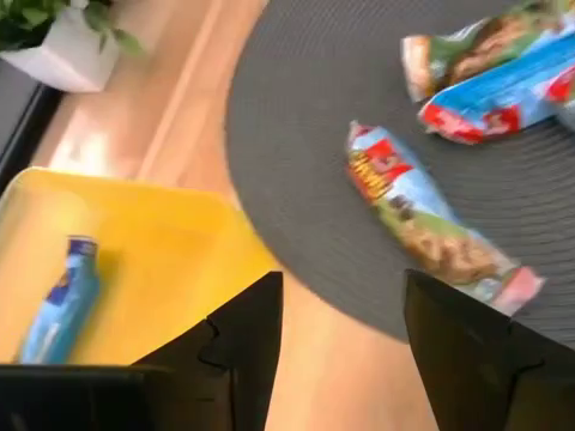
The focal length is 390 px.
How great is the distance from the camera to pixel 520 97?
206 millimetres

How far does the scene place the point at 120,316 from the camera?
0.272 meters

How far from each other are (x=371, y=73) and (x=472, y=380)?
245mm

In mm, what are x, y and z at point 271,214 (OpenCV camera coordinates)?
(-11, 0, 258)

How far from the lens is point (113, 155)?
1.118 feet

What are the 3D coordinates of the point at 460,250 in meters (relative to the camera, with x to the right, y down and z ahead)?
(0.084, 0.017, 0.186)

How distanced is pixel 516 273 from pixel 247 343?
5.91 inches

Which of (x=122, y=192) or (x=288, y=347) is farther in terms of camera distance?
(x=122, y=192)

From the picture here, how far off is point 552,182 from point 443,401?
6.96 inches

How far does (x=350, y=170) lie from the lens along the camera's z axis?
0.764ft

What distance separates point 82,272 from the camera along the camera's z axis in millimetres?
272

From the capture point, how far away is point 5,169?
1.227 feet

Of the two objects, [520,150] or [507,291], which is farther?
[520,150]

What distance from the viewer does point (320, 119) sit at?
272 mm

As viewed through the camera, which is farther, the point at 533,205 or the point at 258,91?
the point at 258,91

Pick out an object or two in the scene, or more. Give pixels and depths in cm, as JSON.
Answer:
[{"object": "lone bar", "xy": [439, 225], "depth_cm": 19.4}]

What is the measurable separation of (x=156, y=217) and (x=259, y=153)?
8.6 cm

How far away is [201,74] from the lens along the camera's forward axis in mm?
336
